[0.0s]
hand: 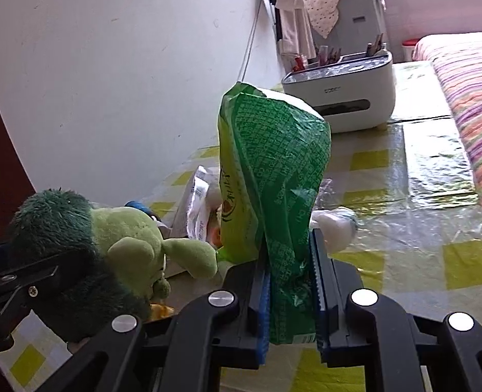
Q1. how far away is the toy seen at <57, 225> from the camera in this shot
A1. 5.8 in

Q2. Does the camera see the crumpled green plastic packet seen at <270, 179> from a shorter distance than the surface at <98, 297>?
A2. Yes

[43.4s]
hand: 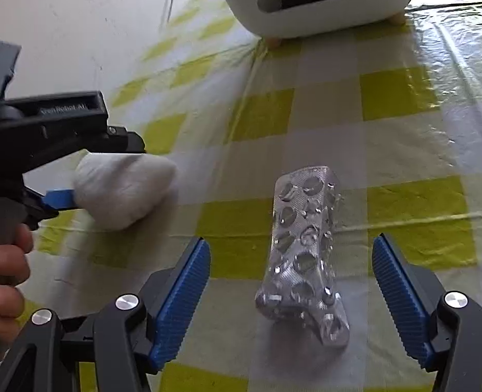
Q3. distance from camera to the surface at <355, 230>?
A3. 6.3 in

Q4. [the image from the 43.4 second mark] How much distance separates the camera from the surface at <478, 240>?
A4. 4.8 in

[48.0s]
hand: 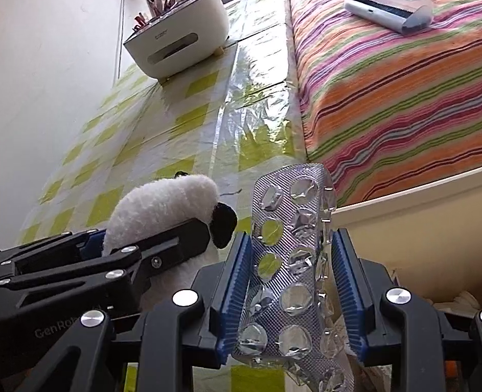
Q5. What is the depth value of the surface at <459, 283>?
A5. 8.4 in

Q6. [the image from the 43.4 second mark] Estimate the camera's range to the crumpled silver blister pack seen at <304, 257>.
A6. 5.7 in

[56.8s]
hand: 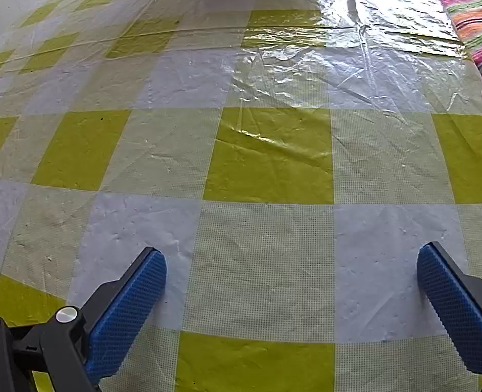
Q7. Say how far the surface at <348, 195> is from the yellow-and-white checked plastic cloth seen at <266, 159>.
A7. 1.6 in

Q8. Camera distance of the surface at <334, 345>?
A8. 3.9 in

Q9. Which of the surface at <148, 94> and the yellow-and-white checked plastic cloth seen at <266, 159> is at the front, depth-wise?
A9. The yellow-and-white checked plastic cloth seen at <266, 159>

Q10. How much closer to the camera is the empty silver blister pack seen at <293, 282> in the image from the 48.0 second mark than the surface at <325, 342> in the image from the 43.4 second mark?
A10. 1.3 in

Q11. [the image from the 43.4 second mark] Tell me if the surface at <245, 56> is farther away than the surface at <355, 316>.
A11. Yes

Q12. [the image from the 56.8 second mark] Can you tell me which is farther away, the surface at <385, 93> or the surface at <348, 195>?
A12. The surface at <385, 93>

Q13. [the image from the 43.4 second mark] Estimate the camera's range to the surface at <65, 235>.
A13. 11.3 in

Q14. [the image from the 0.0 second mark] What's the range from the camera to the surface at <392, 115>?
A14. 21.0 in

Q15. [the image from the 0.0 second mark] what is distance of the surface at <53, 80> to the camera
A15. 24.2 in

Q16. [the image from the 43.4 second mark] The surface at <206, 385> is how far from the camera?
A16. 5.8 in

